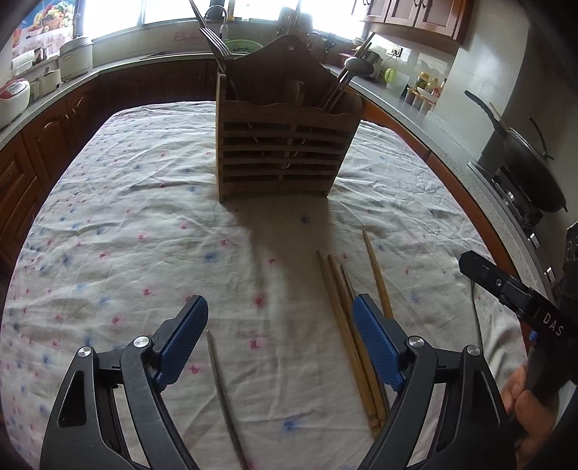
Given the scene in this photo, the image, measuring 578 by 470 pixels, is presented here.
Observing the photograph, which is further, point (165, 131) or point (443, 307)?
point (165, 131)

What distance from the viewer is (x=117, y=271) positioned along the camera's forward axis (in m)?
0.167

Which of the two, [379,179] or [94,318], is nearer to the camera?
[94,318]

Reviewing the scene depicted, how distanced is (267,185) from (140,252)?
6.06 inches

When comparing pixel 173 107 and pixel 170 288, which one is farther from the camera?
pixel 173 107

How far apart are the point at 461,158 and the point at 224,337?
0.772 meters

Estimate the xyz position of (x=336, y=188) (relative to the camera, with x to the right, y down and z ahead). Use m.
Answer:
(0.081, -0.068, 0.301)

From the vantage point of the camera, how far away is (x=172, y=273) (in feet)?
0.592

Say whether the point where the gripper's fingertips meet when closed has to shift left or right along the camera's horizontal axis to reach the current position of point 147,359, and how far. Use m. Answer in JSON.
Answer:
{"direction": "left", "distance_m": 0.047}

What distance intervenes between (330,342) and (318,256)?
0.283ft

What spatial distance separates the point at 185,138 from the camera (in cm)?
31.9

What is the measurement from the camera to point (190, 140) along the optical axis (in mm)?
317

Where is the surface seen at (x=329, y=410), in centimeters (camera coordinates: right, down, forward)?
(4.0, 13.4, 13.1)

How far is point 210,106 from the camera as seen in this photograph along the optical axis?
1.361 feet

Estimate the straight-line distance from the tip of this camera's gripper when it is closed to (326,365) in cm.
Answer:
8.2

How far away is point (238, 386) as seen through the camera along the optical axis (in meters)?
0.135

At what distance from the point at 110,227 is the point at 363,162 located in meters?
0.403

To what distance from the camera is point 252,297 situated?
18.2cm

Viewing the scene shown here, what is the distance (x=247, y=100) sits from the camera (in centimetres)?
20.4

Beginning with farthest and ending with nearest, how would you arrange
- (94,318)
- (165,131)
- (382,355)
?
(165,131), (94,318), (382,355)

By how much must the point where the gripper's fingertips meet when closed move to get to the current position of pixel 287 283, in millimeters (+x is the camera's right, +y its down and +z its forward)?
(8, 6, 66)

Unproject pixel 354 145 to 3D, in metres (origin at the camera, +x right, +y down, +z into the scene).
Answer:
(0.158, -0.189, 0.415)

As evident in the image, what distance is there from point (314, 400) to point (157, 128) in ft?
1.509

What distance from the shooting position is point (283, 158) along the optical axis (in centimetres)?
22.4

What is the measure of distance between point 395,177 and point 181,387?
439 millimetres

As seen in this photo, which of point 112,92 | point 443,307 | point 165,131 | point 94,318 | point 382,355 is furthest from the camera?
point 112,92

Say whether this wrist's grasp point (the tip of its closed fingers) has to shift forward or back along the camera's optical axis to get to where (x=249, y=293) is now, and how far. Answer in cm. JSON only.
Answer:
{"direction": "forward", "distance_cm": 5.4}
